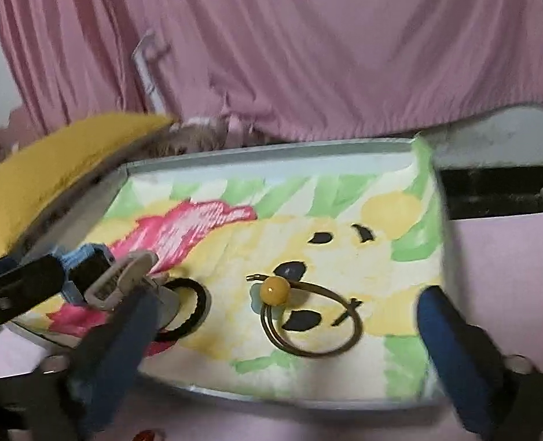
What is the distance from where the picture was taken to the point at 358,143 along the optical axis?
0.325m

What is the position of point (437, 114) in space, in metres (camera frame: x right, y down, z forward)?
(0.604, -0.376, 1.149)

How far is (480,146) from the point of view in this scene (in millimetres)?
1198

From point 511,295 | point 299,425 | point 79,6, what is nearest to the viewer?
point 299,425

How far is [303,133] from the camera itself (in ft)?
4.441

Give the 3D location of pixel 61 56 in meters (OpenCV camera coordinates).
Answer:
(-1.069, -0.797, 1.417)

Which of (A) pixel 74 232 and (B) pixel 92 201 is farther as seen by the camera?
(B) pixel 92 201

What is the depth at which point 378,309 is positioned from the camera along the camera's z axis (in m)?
0.199

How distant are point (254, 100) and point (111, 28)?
2.326ft

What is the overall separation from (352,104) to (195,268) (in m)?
1.138

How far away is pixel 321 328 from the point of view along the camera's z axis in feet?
0.654

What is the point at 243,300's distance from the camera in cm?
23.4

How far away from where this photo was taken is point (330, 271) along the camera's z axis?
23.8 cm

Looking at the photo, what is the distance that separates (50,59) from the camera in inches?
56.35

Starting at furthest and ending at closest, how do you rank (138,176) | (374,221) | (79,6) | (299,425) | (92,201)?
(79,6) → (138,176) → (92,201) → (374,221) → (299,425)

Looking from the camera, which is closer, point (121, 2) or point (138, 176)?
point (138, 176)

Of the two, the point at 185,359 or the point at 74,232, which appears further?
the point at 74,232

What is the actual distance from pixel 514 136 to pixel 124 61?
161.9 cm

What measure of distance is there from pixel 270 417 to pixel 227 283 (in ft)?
0.357

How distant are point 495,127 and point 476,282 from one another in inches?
48.79

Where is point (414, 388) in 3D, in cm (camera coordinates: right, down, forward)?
(6.9, 8.4, 15.0)

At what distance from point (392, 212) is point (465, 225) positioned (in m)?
0.060

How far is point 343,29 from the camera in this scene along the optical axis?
1087 millimetres
